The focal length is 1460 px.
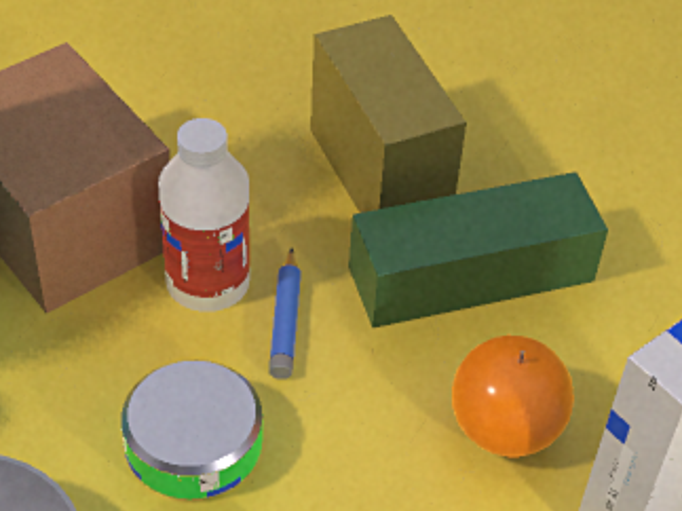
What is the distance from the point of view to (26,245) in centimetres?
93.0

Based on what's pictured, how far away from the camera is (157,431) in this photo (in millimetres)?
868

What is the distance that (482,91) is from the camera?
3.702 feet

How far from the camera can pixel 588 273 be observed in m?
0.996

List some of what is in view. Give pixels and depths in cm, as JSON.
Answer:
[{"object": "box", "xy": [674, 427], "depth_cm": 73.8}]

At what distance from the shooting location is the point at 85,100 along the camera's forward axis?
96.4 cm

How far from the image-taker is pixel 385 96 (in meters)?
0.981
